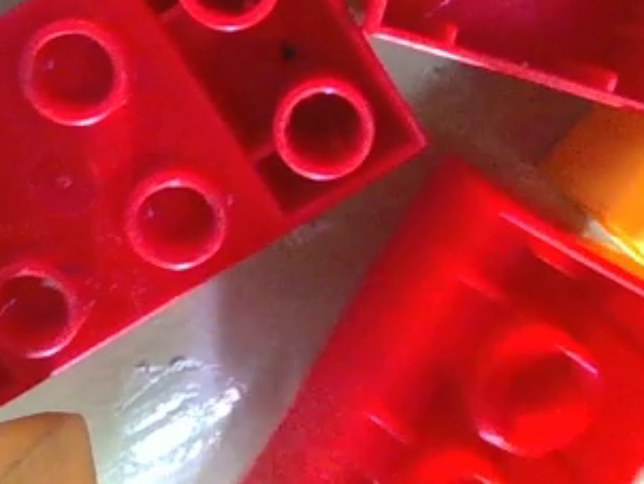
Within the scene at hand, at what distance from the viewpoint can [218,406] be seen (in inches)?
4.32

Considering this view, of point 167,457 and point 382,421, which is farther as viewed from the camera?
point 167,457

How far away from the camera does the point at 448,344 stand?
8.6 cm

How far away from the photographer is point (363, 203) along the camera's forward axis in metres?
0.102

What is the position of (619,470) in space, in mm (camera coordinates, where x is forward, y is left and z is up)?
(85, -30, -23)

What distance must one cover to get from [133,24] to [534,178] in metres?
0.052

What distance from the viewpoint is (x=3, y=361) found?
3.39 inches

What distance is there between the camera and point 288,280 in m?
0.105

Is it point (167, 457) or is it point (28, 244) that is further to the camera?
point (167, 457)

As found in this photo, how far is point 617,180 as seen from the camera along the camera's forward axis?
83 millimetres

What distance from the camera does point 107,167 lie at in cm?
7.9

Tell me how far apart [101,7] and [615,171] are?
53 mm

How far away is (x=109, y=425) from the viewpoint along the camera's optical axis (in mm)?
110

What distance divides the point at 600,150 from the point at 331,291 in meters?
0.037

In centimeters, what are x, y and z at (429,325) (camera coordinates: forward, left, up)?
(8.5, -1.1, -0.8)

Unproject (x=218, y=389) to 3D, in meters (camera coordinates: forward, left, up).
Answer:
(0.109, 0.013, -0.018)

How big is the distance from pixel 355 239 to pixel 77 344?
3.5 centimetres

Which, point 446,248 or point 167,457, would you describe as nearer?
point 446,248

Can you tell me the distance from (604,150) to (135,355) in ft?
0.201

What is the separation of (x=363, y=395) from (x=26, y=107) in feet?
0.142

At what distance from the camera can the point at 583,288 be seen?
0.084m
